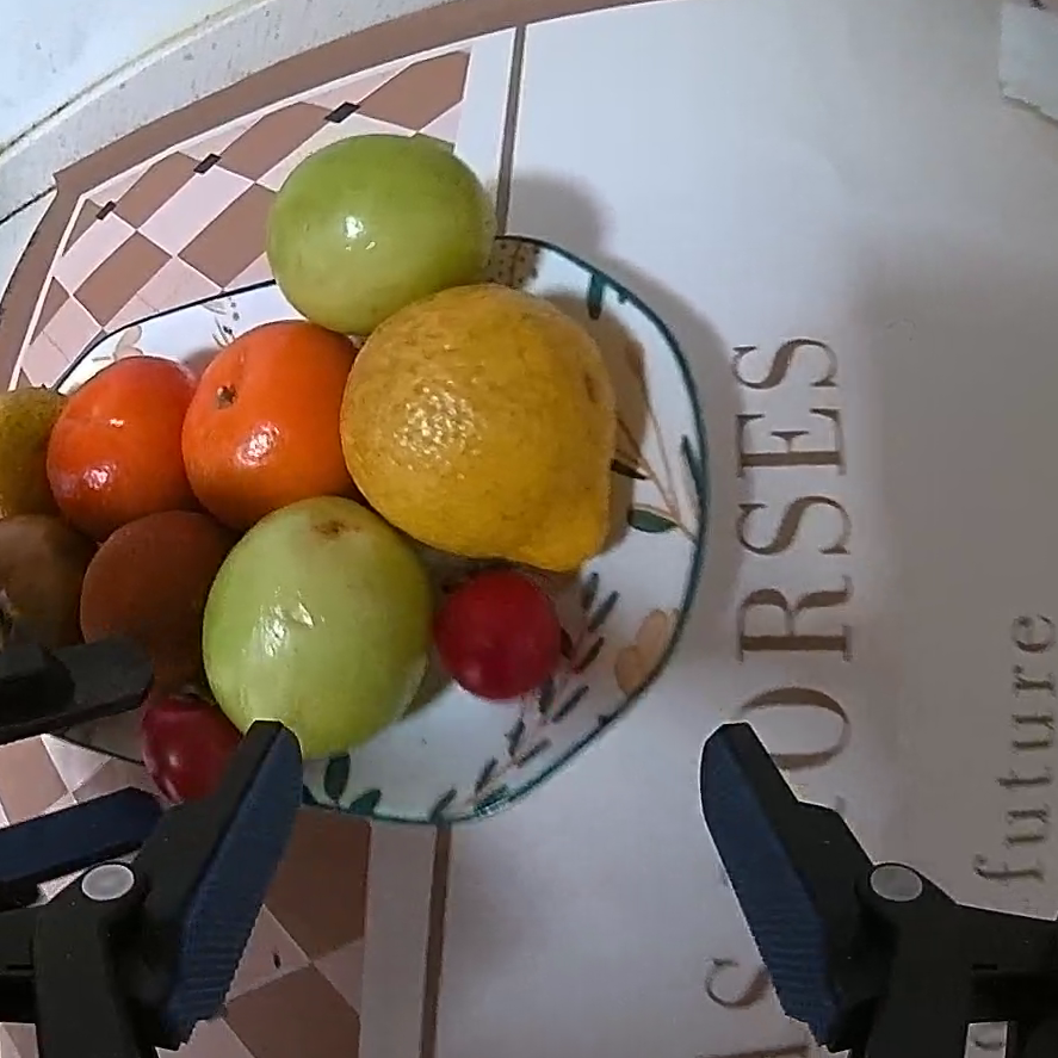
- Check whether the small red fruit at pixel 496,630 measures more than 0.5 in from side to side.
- Yes
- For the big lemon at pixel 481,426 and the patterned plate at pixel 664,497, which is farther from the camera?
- The patterned plate
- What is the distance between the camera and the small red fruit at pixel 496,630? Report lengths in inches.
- 6.3 in
